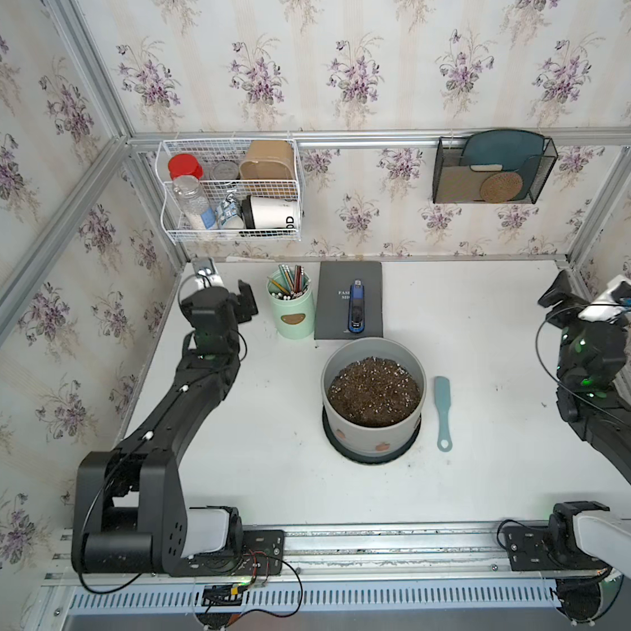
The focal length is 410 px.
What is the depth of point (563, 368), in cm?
66.4
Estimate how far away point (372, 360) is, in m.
0.893
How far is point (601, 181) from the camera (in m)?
1.075
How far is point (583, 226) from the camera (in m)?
1.187
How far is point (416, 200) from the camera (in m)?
1.129
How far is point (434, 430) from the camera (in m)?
0.898
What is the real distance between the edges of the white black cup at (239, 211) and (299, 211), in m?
0.133
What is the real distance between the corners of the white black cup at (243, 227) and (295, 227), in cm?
11.6
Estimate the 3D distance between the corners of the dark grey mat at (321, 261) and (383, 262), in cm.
17.6
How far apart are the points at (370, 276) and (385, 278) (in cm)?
4.9
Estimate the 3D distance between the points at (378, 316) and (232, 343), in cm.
44.1
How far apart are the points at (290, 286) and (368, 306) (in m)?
0.207
